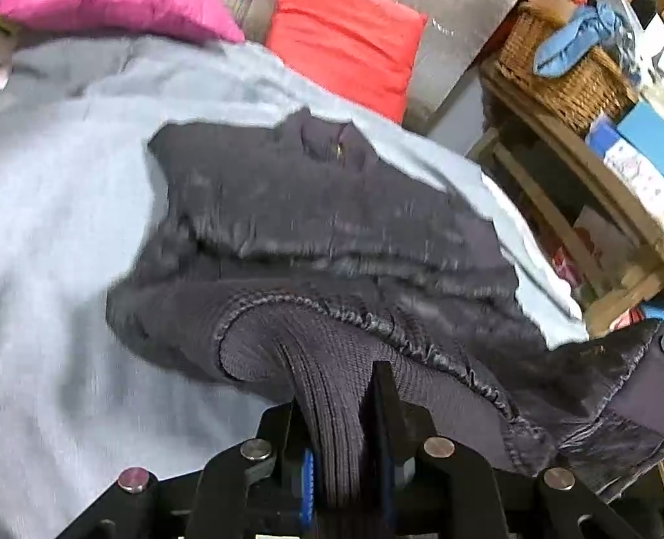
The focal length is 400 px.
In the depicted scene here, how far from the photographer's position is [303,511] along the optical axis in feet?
0.217

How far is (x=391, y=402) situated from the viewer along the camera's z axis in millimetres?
95

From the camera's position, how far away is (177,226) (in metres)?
0.339

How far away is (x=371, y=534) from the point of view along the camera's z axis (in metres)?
0.081

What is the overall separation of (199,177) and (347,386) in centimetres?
32.9

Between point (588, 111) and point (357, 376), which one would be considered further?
point (588, 111)

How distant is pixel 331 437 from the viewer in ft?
0.298

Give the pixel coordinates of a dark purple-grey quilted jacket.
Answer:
(341, 228)

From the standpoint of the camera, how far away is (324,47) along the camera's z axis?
2.840 feet

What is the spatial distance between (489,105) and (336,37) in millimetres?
664

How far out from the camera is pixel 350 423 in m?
0.094

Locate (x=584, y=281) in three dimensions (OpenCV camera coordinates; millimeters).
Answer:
(690, 32, 924)

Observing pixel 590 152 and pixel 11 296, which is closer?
pixel 11 296

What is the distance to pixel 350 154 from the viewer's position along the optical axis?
569 mm

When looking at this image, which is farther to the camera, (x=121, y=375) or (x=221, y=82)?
(x=221, y=82)

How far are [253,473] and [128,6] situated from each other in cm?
64.3

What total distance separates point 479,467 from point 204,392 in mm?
253

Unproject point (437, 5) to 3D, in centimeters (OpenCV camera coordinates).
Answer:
(31.4, -79.5, 96.6)
